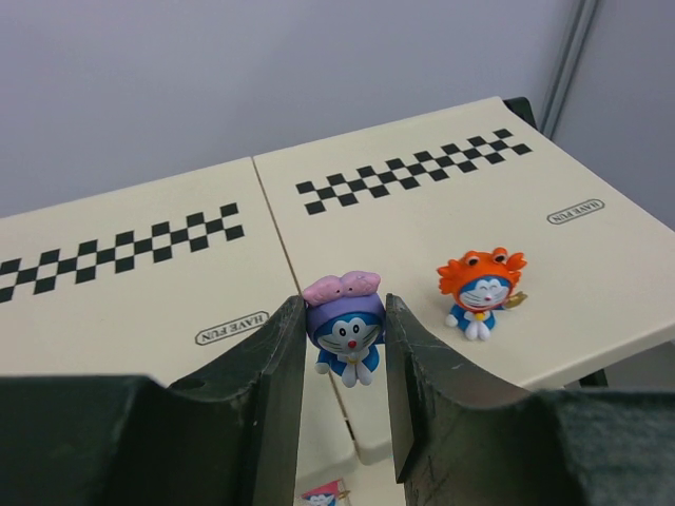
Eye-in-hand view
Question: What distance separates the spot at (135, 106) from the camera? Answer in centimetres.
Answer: Approximately 47.0 centimetres.

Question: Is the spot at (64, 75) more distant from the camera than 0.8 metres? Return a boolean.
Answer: False

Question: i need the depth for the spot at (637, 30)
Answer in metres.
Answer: Approximately 0.598 metres.

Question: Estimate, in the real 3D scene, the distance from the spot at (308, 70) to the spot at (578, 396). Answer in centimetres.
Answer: Approximately 55.9 centimetres.

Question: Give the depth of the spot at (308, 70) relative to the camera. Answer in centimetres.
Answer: Approximately 52.9 centimetres.

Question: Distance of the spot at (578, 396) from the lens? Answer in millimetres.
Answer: Approximately 33 millimetres.

